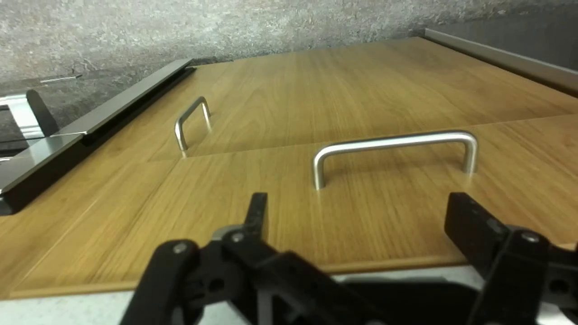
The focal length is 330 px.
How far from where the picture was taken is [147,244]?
0.213 metres

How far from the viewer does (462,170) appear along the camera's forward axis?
0.235 metres

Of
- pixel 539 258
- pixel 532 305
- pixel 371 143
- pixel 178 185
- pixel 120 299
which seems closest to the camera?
pixel 532 305

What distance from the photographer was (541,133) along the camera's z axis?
0.891 ft

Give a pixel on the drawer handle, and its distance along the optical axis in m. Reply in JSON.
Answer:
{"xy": [397, 142], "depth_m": 0.212}

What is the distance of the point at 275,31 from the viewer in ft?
2.915

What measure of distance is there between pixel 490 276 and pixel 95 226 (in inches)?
9.74

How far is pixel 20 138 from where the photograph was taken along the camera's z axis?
40.8cm

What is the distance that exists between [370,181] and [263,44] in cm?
75.4

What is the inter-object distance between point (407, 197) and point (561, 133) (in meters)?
0.157

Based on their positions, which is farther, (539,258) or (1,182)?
(1,182)

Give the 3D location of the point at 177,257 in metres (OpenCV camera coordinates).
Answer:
(-0.035, 0.029, 0.103)

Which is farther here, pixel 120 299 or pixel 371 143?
pixel 371 143

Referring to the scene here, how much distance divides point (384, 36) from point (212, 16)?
0.461 metres

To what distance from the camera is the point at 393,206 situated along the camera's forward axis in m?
0.211

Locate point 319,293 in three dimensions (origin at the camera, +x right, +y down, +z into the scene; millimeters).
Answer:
(7, 33, 83)

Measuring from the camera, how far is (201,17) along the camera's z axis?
0.883m

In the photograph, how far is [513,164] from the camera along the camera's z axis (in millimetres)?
236
